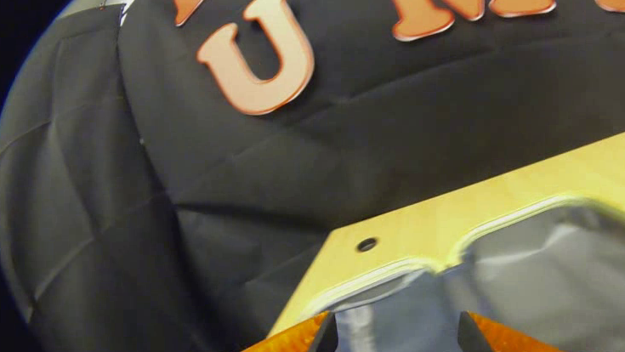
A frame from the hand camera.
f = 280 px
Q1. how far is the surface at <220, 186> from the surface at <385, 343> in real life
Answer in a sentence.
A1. Between the surface at <385, 343> and the surface at <220, 186>, the distance is 63.7 cm.

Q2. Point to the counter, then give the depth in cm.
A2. <616, 168>, 28.3 cm

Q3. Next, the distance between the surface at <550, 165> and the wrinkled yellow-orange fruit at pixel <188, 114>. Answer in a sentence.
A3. I don't see the wrinkled yellow-orange fruit anywhere in the frame.

